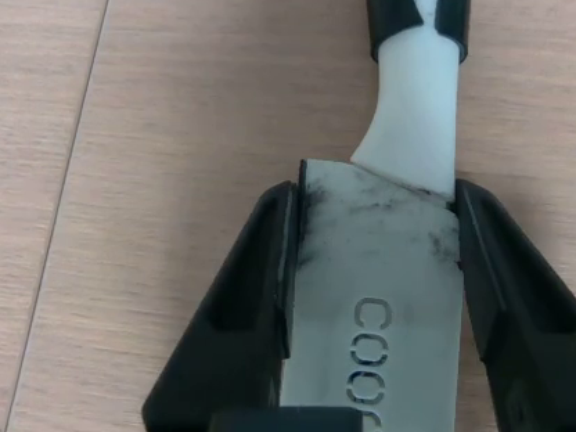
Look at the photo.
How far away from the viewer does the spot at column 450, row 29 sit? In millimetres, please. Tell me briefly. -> Somewhere near 121 mm.
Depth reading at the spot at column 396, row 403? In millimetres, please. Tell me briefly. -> Approximately 106 mm.
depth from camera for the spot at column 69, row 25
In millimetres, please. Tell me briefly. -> The depth is 170 mm.
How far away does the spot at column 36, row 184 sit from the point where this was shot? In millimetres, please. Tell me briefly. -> It's 156 mm away.
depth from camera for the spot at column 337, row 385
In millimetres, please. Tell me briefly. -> Roughly 109 mm.
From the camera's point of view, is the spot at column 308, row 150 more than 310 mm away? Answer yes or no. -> no
